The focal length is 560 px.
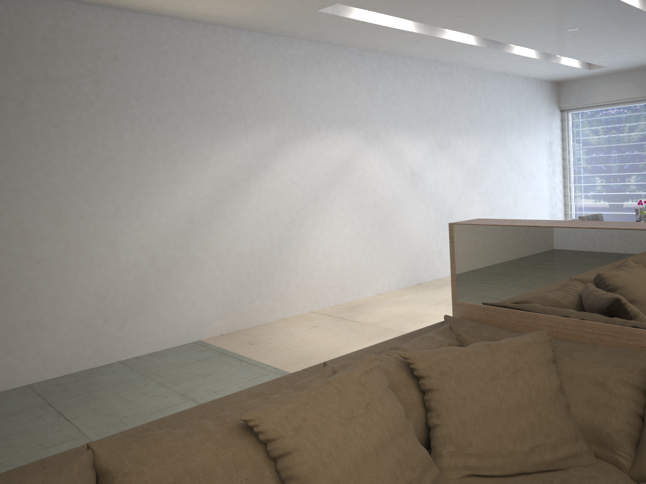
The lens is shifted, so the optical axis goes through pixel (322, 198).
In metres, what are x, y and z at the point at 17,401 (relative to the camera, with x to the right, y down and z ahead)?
(-1.79, 1.20, 3.28)

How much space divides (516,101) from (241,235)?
475 centimetres

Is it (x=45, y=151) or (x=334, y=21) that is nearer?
(x=45, y=151)

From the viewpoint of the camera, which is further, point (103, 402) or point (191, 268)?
point (191, 268)

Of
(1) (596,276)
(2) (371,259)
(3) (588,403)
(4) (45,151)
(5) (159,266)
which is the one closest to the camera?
(3) (588,403)

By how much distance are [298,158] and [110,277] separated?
1944mm

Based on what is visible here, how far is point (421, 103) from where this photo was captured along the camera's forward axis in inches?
246

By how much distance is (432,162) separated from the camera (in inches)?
251

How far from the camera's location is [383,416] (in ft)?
4.59

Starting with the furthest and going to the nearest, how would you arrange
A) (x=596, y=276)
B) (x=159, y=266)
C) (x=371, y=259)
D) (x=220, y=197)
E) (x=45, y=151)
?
(x=371, y=259) → (x=220, y=197) → (x=159, y=266) → (x=45, y=151) → (x=596, y=276)

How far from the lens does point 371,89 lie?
5715 mm

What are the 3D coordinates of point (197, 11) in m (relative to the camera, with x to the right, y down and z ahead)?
(-0.93, -1.38, 4.13)

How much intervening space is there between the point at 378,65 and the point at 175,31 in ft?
7.49

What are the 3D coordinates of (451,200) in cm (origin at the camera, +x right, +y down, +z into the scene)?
(152, 3, 661)

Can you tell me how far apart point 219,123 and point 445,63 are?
320 centimetres

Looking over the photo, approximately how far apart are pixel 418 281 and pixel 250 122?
2722 mm

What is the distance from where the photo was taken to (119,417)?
117 inches

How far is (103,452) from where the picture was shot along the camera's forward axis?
1.19 metres

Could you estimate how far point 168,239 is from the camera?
4.21m

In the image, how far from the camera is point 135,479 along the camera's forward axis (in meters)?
1.14

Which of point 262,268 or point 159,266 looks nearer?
point 159,266

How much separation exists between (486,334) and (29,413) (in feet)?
8.49

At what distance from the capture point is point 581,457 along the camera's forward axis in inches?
59.9
